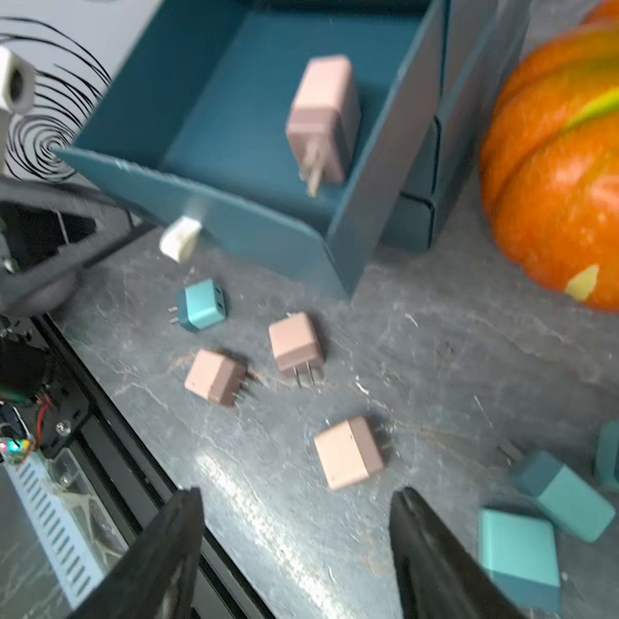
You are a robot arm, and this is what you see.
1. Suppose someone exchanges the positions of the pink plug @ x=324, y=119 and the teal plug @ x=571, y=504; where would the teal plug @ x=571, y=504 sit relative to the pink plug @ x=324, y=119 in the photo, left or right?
left
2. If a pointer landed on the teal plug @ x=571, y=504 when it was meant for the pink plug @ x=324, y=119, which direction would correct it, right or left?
left
